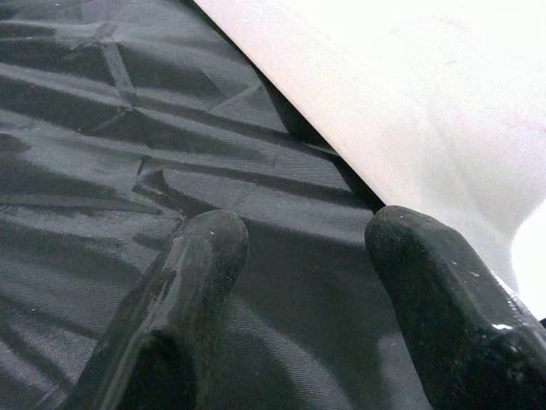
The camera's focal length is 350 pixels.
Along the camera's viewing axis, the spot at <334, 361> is 0.129 metres out.
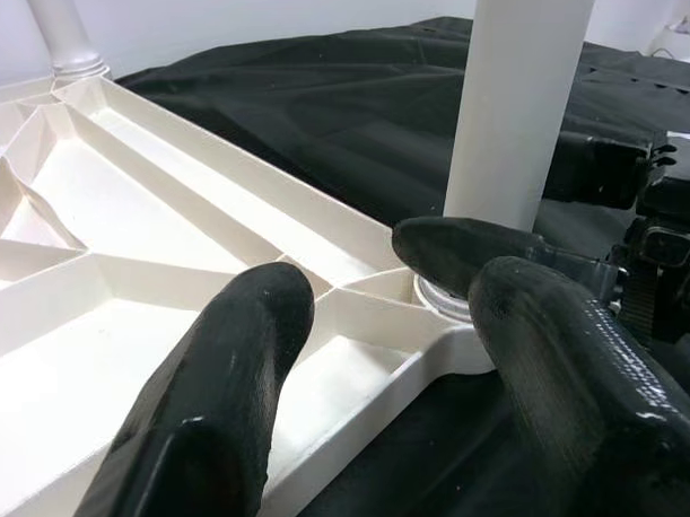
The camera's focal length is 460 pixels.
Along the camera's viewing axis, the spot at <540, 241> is 0.147 metres out.
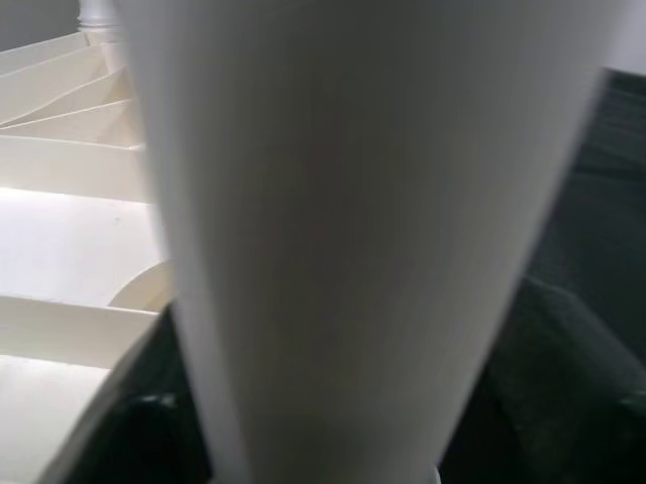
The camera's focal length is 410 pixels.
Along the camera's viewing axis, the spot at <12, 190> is 0.242 metres out.
